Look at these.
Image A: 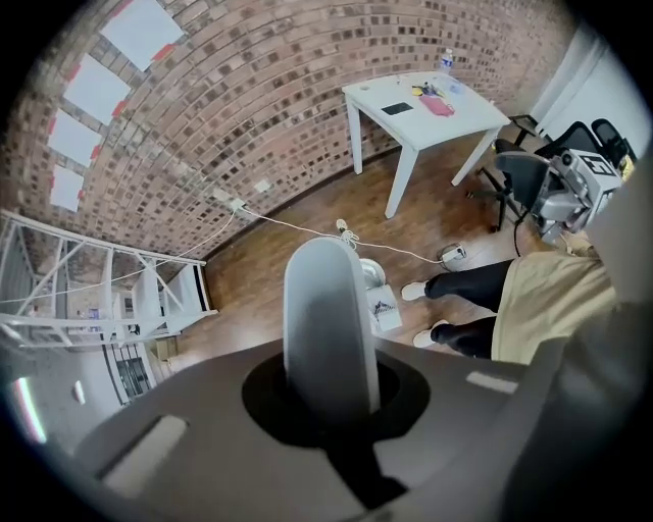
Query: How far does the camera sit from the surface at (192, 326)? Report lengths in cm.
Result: Its depth is about 140.8 cm.
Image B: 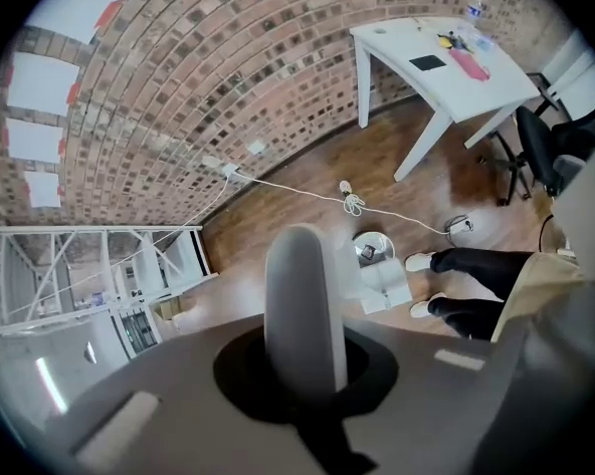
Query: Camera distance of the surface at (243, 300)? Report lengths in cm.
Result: 143.5 cm from the camera.
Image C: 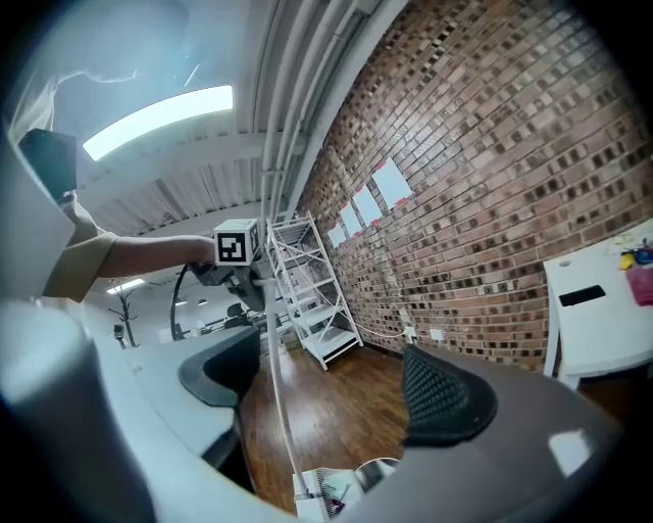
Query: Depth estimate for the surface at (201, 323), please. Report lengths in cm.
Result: The camera is 293.3 cm from the surface at (201, 323).
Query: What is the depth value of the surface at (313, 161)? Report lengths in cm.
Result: 166.4 cm or so.
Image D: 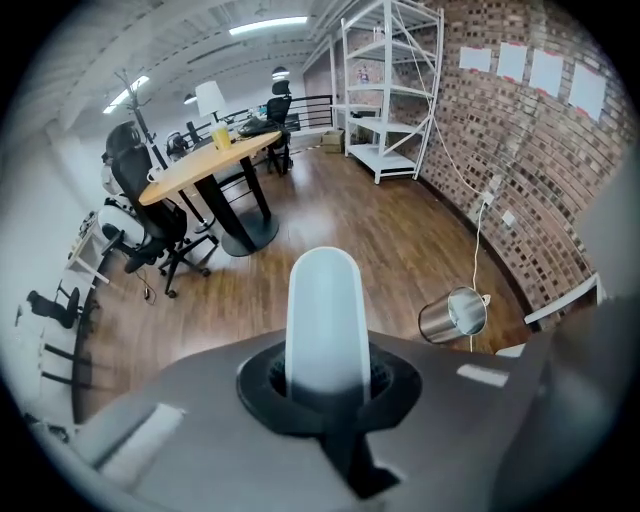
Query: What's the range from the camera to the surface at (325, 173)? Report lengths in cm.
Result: Its depth is about 183.6 cm.
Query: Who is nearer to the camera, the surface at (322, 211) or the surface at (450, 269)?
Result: That's the surface at (450, 269).
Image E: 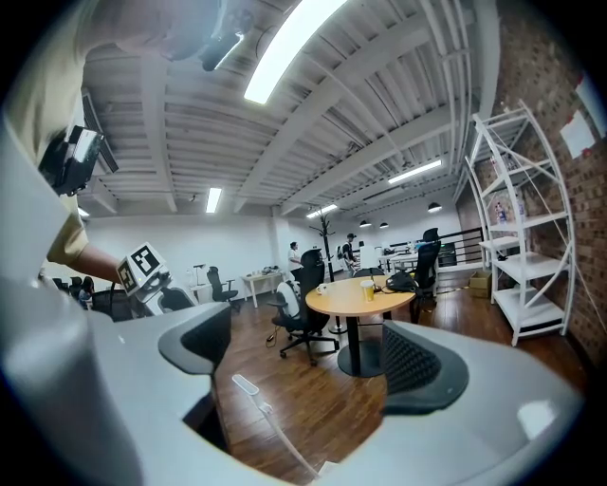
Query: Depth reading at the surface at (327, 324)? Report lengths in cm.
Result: Estimated at 198.6 cm.
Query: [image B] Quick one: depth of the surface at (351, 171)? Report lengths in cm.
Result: The surface at (351, 171) sits about 104.6 cm away.
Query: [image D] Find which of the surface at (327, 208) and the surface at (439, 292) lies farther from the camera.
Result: the surface at (327, 208)
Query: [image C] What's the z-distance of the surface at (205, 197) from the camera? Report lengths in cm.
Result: The depth is 211.4 cm.
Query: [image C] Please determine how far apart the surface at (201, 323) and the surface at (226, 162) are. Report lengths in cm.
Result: That's roughly 352.0 cm.
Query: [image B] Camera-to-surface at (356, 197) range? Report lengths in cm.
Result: The surface at (356, 197) sits about 102.2 cm away.
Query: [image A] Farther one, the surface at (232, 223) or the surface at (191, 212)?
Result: The surface at (232, 223) is the more distant one.
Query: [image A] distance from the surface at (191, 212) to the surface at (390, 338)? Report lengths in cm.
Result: approx 172.4 cm
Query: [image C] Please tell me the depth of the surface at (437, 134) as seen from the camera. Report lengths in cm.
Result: 57.9 cm.
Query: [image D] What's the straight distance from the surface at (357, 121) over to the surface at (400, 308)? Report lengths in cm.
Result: Close to 203.4 cm.
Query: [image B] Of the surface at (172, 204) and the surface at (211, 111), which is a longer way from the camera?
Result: The surface at (172, 204) sits farther back.
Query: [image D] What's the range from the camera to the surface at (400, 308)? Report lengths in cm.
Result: Looks like 81.2 cm.
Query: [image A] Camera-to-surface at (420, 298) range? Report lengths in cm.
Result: The depth is 102.6 cm.
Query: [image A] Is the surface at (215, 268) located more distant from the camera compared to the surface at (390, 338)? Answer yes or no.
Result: Yes.
